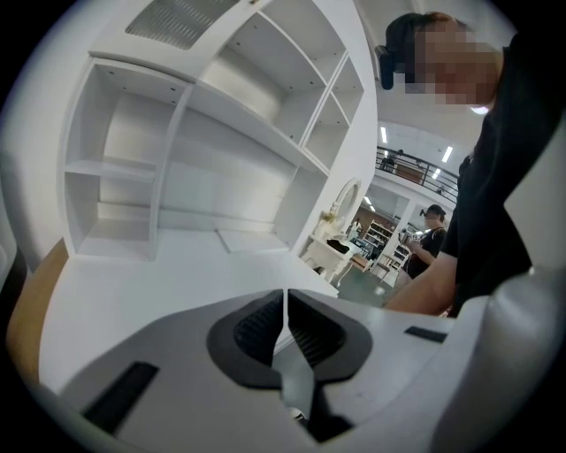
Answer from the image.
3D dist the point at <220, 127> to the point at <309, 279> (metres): 0.799
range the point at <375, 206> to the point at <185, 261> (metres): 6.007
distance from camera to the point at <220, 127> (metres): 0.451
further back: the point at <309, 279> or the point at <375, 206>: point at <375, 206>
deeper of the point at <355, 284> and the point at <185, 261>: point at <355, 284>
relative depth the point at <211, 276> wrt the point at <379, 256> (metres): -2.870
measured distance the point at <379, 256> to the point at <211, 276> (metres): 4.206
